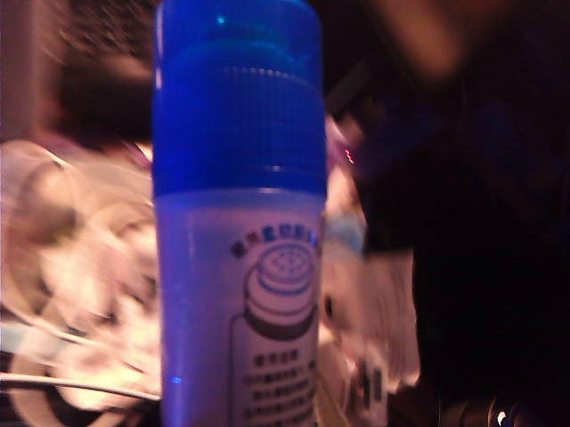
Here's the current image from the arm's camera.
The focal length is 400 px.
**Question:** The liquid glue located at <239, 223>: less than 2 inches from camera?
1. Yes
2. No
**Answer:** 2.

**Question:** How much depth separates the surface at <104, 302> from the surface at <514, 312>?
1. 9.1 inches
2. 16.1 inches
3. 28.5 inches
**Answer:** 1.

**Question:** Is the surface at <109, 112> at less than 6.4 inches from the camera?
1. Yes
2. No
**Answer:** 2.

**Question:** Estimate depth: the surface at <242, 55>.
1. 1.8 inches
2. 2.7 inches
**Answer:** 2.

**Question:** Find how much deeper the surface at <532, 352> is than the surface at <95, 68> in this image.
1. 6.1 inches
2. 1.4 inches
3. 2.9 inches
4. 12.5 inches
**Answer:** 3.

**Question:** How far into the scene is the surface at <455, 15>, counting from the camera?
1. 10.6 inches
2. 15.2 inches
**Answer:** 2.

